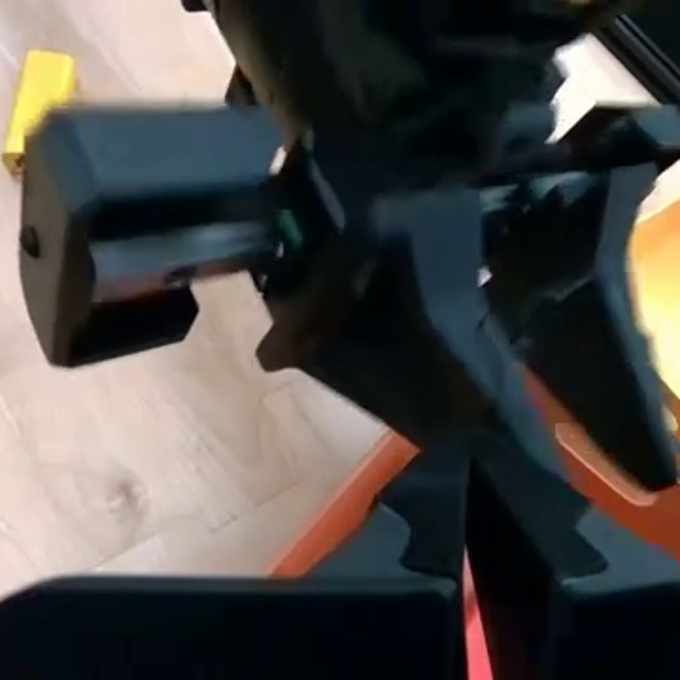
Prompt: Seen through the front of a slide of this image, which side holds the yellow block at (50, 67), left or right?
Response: left

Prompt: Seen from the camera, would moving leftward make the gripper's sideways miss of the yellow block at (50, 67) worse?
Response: no

